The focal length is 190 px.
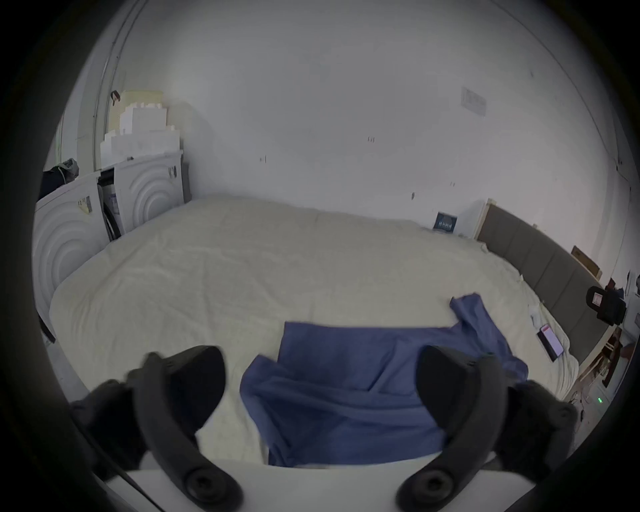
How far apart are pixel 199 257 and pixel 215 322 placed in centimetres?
28.1

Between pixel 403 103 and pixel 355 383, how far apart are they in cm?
132.8

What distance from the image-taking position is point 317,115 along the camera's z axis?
914 millimetres

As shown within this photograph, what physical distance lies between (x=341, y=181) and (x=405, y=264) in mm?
691

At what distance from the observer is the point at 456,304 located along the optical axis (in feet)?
1.53

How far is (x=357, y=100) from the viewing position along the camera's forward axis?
84.2cm

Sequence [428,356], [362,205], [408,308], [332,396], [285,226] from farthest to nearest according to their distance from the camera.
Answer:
[362,205] > [285,226] > [408,308] > [332,396] > [428,356]

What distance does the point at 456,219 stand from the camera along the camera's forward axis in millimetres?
1133

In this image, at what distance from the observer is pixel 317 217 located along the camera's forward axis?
3.193 ft

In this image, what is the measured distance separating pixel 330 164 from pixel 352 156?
0.14 m

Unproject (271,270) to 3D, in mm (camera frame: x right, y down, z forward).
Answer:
(-141, 40, 532)

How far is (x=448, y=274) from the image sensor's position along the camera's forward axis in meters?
0.63

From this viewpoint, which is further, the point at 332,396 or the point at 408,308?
the point at 408,308

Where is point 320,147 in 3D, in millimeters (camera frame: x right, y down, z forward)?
(-3, -657, 1014)

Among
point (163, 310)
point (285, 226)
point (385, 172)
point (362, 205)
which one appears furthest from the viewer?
point (362, 205)

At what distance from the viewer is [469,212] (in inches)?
42.89

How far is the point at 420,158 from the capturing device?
38.36 inches

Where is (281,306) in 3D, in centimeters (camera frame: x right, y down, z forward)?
(-9.1, 11.6, 42.8)

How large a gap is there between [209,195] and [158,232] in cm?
59.4

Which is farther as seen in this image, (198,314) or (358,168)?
(358,168)

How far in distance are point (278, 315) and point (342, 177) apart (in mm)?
957

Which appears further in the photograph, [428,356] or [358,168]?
[358,168]

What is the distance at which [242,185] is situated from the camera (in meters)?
1.17
